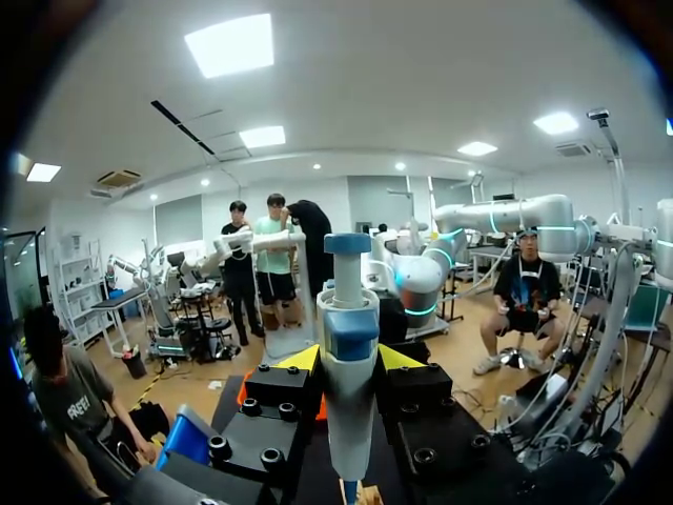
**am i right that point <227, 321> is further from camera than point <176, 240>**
no

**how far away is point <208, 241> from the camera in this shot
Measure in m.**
4.69 m

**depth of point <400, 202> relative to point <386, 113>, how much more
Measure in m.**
3.46 m

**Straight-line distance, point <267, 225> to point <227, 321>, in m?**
1.18 m

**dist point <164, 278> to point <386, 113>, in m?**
3.57 m

